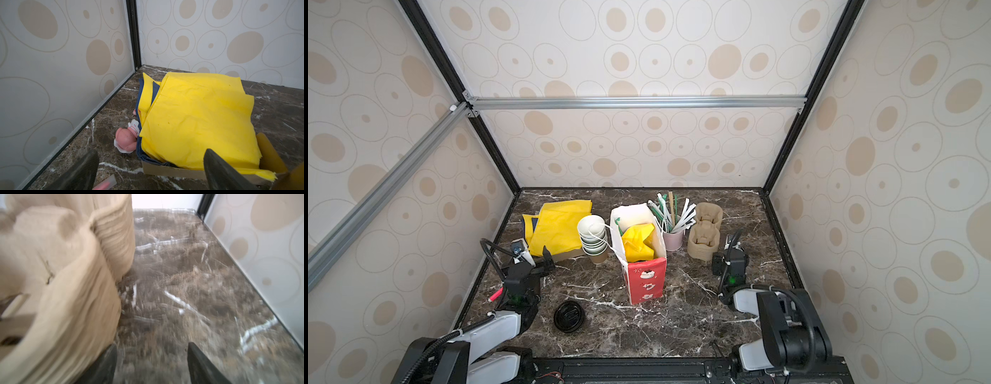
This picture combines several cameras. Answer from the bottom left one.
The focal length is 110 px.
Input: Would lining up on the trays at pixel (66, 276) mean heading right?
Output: No.
